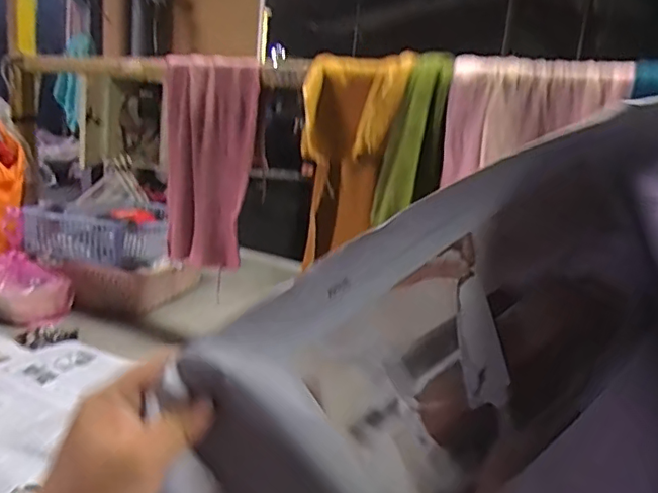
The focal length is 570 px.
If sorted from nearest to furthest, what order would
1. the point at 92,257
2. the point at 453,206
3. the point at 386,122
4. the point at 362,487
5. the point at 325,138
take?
the point at 362,487 < the point at 453,206 < the point at 386,122 < the point at 325,138 < the point at 92,257

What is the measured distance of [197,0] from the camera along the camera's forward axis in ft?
8.283

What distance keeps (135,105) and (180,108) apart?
1.869 meters

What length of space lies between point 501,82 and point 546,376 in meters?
0.439

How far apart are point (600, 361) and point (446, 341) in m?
0.100

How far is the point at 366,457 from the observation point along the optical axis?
1.053 feet

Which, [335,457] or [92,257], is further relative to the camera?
[92,257]

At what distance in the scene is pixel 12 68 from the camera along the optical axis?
125.9cm

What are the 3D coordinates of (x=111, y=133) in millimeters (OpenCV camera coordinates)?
(-1023, -531, 2705)

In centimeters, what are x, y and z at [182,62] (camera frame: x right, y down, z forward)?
(-24.3, -30.6, 95.2)

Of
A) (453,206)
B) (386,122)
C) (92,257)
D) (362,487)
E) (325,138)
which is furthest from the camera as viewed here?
(92,257)

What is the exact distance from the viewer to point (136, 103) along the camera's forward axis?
8.856 feet

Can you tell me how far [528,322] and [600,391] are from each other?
6.5 centimetres

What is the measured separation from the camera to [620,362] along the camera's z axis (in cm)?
36.5

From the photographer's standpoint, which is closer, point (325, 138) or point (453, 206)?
point (453, 206)

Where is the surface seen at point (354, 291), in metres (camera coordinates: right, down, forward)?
(0.015, 0.027, 0.339)

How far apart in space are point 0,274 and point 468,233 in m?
1.123

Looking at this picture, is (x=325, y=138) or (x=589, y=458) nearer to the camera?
(x=589, y=458)

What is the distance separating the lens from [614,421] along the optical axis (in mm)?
359

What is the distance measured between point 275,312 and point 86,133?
253.4cm

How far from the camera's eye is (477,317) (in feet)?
1.139

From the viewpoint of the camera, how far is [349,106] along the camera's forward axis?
81.6cm

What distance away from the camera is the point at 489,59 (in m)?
0.690
